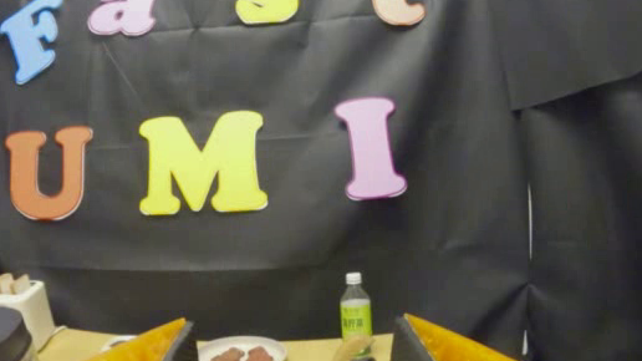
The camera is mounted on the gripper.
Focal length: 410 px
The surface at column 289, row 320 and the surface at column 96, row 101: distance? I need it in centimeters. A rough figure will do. 88 centimetres
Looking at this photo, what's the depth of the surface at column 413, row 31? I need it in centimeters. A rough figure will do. 107 centimetres
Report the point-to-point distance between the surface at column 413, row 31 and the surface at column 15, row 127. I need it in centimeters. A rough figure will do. 124 centimetres
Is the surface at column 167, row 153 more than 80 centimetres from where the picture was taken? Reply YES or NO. YES
